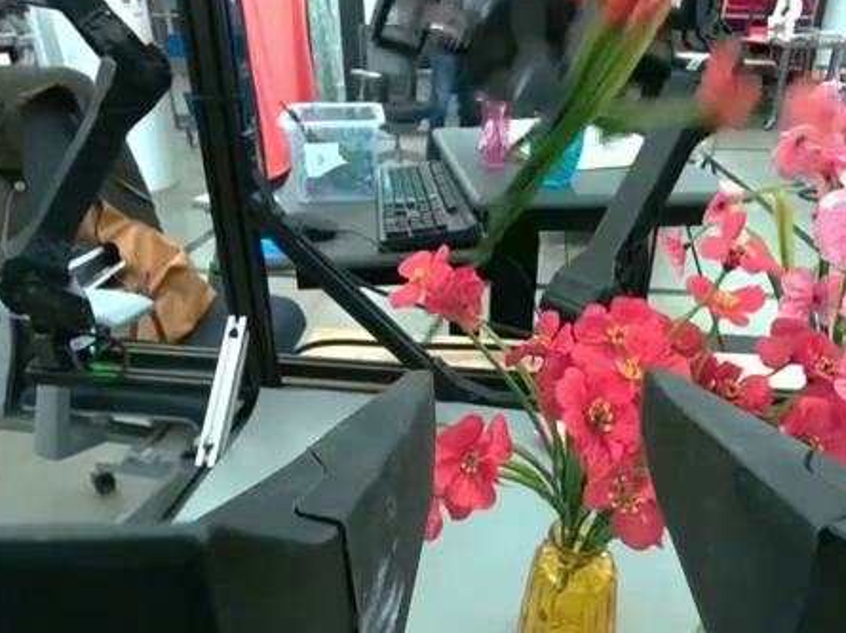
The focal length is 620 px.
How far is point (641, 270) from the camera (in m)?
0.625
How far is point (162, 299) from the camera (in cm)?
136.2
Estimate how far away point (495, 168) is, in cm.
109.4
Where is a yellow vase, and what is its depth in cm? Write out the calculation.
Position in the image: (569, 605)
Edge pixels: (529, 581), (617, 585)
Size in pixels = sqrt((617 - 529)**2 + (585 - 581)**2) = 88 px
True size ~ 5.5 cm
Depth = focal length * true size / size in pixels = 620 * 5.5 / 88 = 38.8 cm
